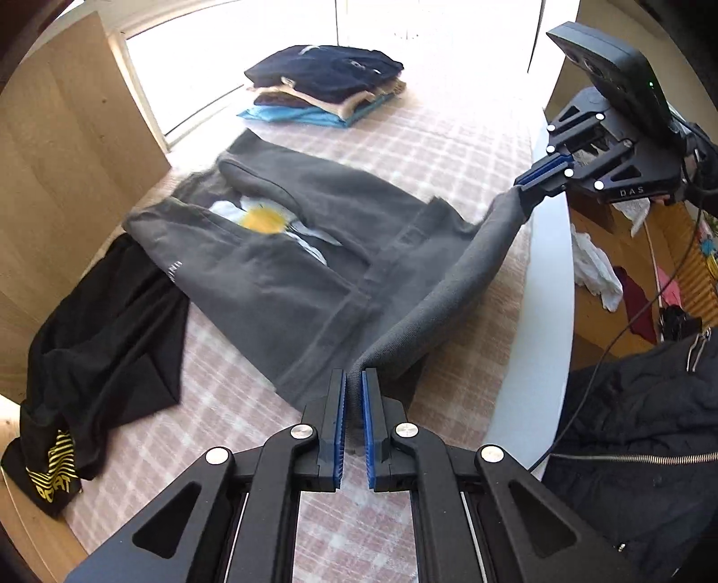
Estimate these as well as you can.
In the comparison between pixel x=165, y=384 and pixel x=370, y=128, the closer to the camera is pixel x=165, y=384.
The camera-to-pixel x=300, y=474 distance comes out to 6cm.
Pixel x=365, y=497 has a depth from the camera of 18cm.
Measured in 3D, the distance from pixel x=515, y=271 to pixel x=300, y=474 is 28cm.
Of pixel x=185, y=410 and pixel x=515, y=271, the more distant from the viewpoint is pixel x=515, y=271.
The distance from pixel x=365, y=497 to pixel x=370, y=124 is 49cm.
